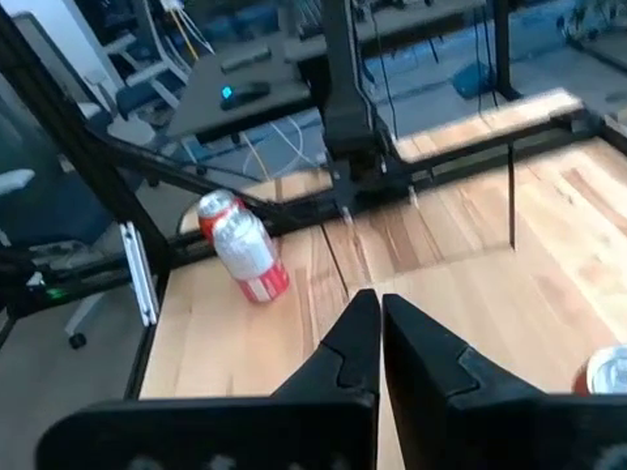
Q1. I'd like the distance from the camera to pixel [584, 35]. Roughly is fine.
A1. Approximately 293 cm

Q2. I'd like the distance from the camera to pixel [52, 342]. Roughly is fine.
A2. Approximately 212 cm

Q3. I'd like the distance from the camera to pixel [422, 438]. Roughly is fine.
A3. Approximately 7 cm

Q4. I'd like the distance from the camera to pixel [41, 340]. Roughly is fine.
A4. Approximately 217 cm

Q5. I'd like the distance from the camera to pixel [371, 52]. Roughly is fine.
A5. Approximately 97 cm

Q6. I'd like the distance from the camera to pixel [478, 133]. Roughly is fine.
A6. Approximately 75 cm

